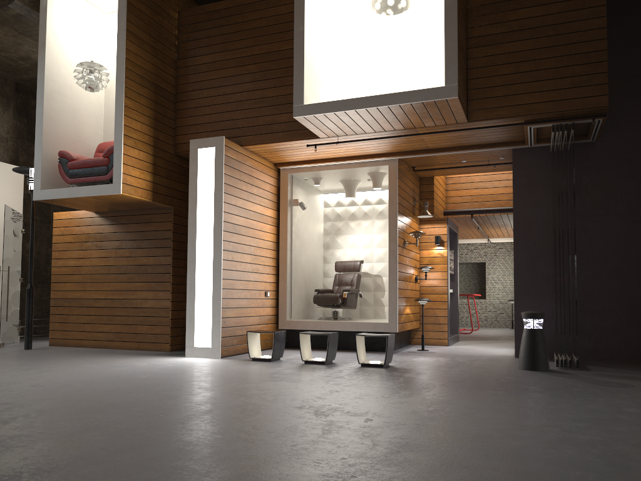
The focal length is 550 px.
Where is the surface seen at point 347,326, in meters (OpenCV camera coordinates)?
(0.42, 0.92, 8.76)

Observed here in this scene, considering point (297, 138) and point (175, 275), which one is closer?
point (297, 138)

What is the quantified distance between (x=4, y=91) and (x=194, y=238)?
604 cm

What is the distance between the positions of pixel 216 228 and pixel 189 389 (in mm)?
3210

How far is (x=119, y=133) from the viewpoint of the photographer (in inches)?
297

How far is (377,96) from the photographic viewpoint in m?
6.48

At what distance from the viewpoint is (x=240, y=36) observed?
8304 mm

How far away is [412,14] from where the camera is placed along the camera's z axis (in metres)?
8.16

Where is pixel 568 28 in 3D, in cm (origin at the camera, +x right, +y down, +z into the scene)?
(297, -287, 664)

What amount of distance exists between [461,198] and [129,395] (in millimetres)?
8408

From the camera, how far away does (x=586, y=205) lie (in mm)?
7735

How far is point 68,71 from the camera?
336 inches

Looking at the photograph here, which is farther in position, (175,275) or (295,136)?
(175,275)

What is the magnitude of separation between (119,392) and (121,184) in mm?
3627

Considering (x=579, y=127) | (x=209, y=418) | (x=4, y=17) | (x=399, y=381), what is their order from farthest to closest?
(x=4, y=17)
(x=579, y=127)
(x=399, y=381)
(x=209, y=418)

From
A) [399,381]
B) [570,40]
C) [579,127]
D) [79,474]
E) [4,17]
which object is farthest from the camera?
[4,17]

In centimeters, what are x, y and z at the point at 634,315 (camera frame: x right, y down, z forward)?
(422, 64, 745)

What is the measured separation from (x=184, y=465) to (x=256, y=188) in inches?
249

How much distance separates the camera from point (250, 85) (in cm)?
819

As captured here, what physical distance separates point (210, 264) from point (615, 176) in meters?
5.71

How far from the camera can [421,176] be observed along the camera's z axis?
10.1m

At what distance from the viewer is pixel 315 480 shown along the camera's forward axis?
249 cm

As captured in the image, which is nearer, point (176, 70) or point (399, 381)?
point (399, 381)
